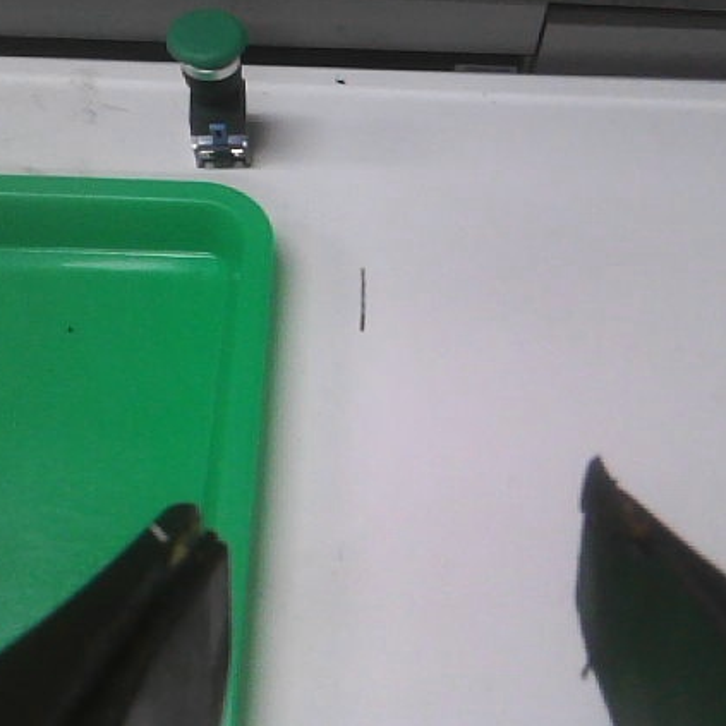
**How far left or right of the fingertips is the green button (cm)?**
Left: 8.8 cm.

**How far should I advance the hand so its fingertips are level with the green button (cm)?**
33.0 cm.

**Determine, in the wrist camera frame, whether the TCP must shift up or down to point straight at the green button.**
Up.

